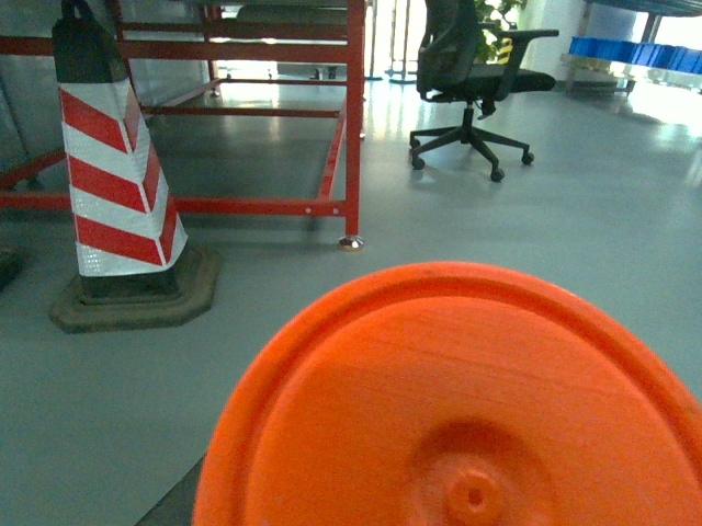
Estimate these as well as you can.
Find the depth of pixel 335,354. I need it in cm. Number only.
8.5
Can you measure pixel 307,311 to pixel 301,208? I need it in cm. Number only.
125.1
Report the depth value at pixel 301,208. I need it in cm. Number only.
131.5
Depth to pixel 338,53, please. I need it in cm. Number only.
109.6
